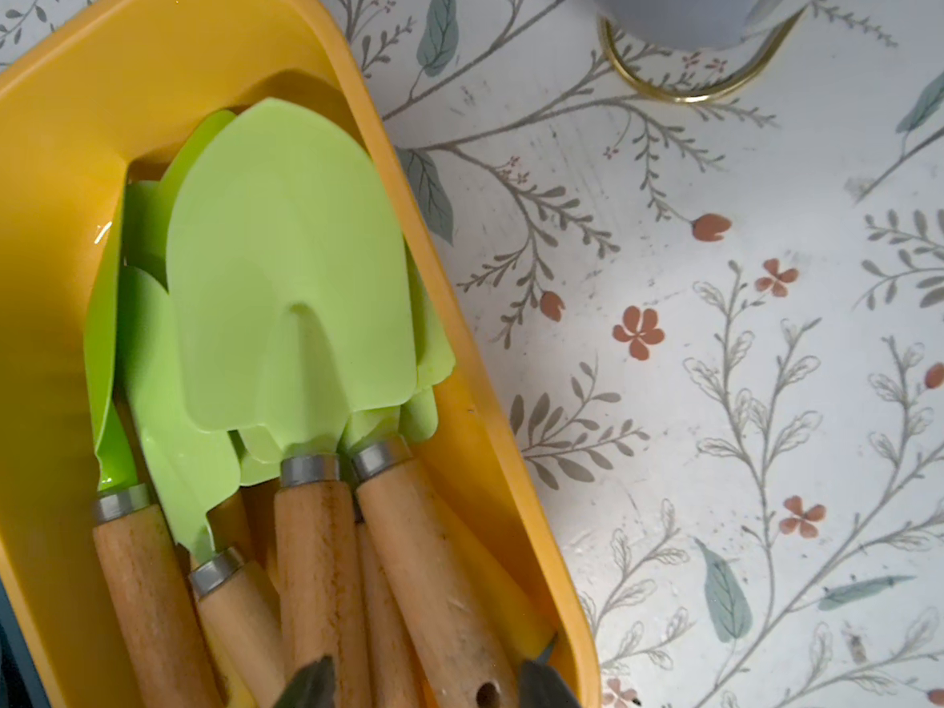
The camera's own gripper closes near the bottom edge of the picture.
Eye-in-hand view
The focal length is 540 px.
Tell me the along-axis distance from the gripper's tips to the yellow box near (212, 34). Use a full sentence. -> The yellow box lies ahead of the gripper tips, along the gripper axis, by 131 mm.
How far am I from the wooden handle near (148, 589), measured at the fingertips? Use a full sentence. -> The wooden handle near (148, 589) is located 126 mm from the end effector's fingertips.
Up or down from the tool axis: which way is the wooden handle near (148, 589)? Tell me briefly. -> The gripper should go down.
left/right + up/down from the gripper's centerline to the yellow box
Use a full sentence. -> In the wrist camera view, aligning the jaws with the yellow box takes a move of 69 mm to the left and 105 mm up.
